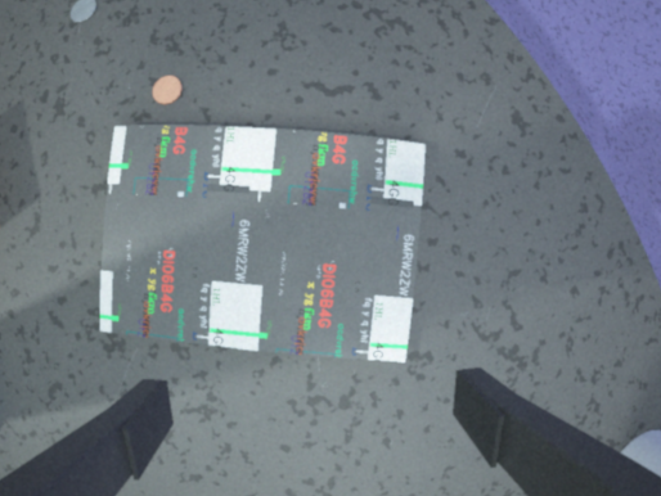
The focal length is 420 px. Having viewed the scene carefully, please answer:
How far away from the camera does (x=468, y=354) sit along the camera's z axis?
23.3cm

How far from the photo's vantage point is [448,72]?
9.06 inches

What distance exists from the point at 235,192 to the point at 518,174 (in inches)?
6.45

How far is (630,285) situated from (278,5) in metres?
0.29

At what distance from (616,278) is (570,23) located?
1.472 ft

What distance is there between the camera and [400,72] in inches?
9.01

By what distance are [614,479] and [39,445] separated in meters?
0.32

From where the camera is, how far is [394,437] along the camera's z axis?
0.23m

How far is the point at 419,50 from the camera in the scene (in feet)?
0.75

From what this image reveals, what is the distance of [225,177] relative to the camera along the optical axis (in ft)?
0.70

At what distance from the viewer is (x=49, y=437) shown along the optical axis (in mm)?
222

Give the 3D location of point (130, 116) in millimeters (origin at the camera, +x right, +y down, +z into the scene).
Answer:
(-118, -80, 222)

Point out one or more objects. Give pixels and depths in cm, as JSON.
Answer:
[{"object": "coin", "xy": [167, 90], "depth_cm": 22.1}, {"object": "book", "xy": [262, 239], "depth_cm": 21.4}]

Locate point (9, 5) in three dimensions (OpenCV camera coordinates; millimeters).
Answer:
(-239, -191, 216)

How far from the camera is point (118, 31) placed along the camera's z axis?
22.1 cm
